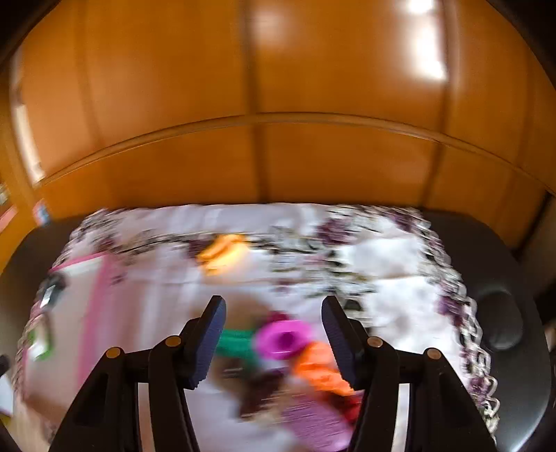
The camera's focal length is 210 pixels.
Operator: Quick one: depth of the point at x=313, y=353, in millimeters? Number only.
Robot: 188
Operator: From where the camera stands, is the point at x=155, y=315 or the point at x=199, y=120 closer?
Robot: point at x=155, y=315
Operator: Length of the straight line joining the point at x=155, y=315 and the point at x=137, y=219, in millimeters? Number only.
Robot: 248
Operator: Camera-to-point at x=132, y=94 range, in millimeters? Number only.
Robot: 273
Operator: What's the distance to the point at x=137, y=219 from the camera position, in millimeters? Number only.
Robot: 386
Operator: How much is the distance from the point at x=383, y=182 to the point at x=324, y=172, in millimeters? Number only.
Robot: 132
